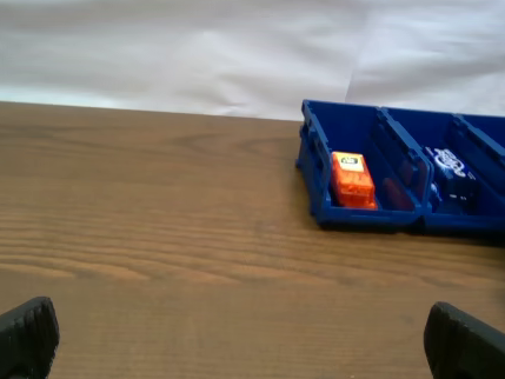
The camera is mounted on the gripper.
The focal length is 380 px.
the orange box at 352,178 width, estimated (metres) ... 0.041
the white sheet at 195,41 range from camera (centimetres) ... 56.2
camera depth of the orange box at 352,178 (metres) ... 0.397
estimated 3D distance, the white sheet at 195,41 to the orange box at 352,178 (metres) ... 0.317
